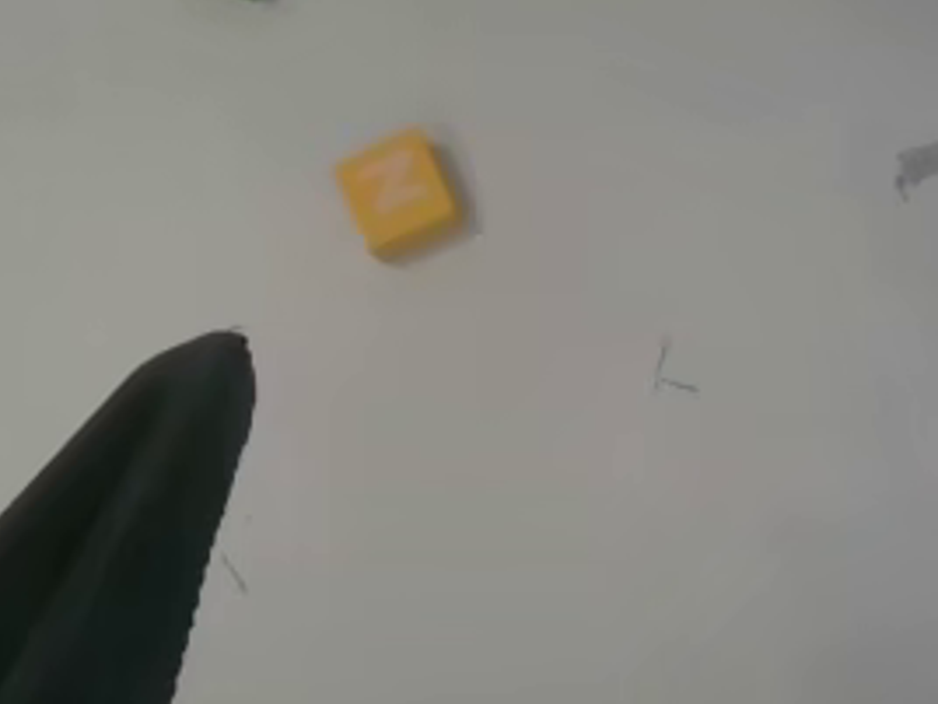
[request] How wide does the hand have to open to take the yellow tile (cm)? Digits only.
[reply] 3
